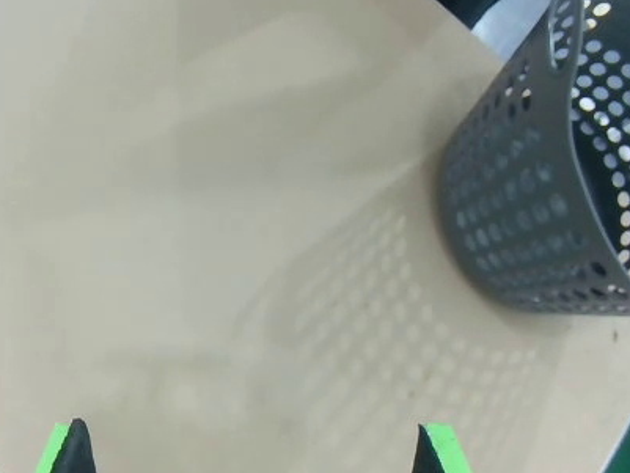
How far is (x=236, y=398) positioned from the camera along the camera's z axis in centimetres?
40.8

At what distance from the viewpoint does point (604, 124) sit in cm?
48.3

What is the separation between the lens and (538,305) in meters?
0.437

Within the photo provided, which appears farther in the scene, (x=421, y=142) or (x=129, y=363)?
(x=421, y=142)

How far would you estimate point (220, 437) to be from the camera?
1.305 feet

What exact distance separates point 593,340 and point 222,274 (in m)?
0.367

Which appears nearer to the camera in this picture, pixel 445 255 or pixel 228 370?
pixel 228 370

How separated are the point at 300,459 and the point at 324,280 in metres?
0.141

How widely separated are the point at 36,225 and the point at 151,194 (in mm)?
93

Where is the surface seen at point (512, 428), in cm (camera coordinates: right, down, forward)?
(18.0, 16.7, 46.8)

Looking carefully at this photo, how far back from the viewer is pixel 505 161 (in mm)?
362

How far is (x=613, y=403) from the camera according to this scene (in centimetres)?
50.8

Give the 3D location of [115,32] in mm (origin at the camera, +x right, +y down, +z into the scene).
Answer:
(-168, -180, 450)

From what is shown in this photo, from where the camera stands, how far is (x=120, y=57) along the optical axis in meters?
0.445

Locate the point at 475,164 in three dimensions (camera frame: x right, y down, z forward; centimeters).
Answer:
(11.9, -5.4, 40.7)

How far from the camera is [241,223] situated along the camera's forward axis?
440mm

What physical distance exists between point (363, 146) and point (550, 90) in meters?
0.212

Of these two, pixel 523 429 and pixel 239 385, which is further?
pixel 523 429

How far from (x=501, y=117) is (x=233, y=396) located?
276 mm

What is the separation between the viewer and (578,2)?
255 mm

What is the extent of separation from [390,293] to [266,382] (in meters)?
0.126
